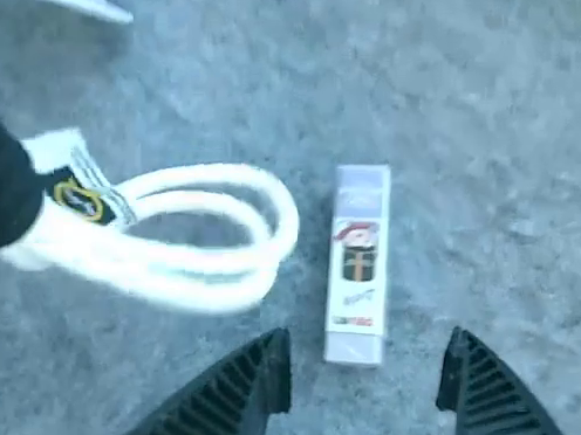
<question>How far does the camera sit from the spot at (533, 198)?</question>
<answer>Maybe 17.4 centimetres.</answer>
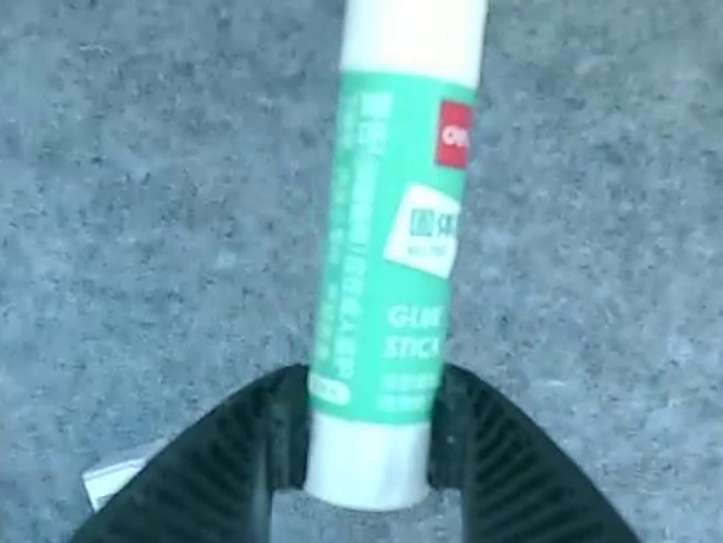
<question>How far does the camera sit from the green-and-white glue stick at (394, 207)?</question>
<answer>Maybe 11.4 centimetres.</answer>
